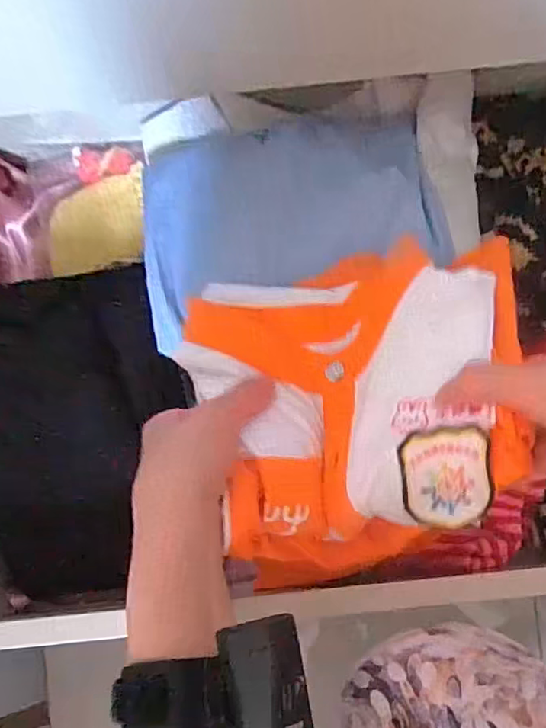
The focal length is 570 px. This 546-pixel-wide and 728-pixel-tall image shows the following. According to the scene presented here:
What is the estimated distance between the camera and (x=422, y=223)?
1.542 ft

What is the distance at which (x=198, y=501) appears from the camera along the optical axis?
0.306 m

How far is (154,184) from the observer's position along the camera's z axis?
0.533 metres

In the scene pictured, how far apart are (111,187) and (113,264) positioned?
61 mm

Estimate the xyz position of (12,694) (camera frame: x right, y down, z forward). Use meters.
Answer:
(-0.243, 0.310, 0.525)

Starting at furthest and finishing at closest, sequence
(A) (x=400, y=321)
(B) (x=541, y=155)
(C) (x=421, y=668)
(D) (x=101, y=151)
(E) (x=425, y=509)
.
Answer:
(D) (x=101, y=151)
(B) (x=541, y=155)
(A) (x=400, y=321)
(E) (x=425, y=509)
(C) (x=421, y=668)

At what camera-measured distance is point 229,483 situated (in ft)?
1.065

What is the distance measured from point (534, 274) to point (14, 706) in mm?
600

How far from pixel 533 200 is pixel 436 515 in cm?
29.1

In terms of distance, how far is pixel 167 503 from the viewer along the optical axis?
302 mm

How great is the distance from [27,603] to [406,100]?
1.623 ft

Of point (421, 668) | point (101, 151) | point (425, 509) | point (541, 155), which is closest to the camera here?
point (421, 668)

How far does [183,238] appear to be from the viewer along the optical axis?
510 millimetres

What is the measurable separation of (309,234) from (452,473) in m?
0.258

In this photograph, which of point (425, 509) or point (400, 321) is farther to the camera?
point (400, 321)

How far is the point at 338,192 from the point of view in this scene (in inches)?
19.48

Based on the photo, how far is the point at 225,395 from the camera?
363 mm

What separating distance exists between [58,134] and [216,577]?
1.424 feet

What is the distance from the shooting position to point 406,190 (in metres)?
0.477

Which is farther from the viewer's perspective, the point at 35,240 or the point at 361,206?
the point at 35,240

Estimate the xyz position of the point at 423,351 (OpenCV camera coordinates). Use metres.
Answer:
(0.090, -0.006, 0.342)

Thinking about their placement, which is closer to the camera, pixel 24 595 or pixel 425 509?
pixel 425 509

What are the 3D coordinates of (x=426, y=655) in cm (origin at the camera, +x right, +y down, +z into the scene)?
(8.0, 15.4, 26.6)
